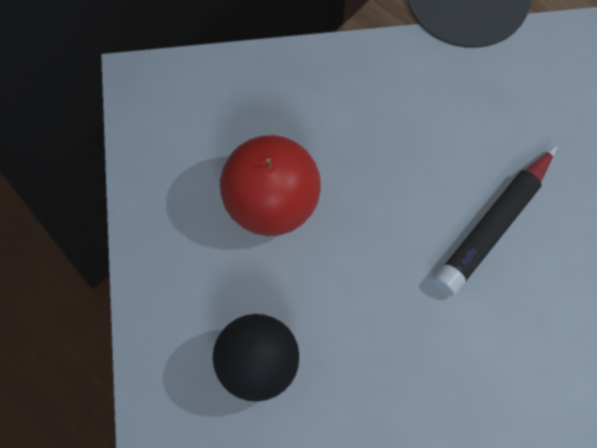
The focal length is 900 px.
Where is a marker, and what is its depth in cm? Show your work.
Location: (492, 226)
Edges: (488, 210), (508, 226)
Span in pixels = sqrt((508 - 488)**2 + (226 - 210)**2) = 26 px
Physical span ~ 1.8 cm
Distance = focal length * physical span / span in pixels = 900 * 1.8 / 26 = 62.3 cm
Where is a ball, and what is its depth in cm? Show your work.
Location: (256, 357)
Edges: (256, 314), (256, 401)
Span in pixels = 401 - 314 = 87 px
Physical span ~ 5.5 cm
Distance = focal length * physical span / span in pixels = 900 * 5.5 / 87 = 56.9 cm
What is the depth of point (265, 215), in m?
0.593
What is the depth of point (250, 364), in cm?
55.5
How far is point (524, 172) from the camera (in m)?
0.641
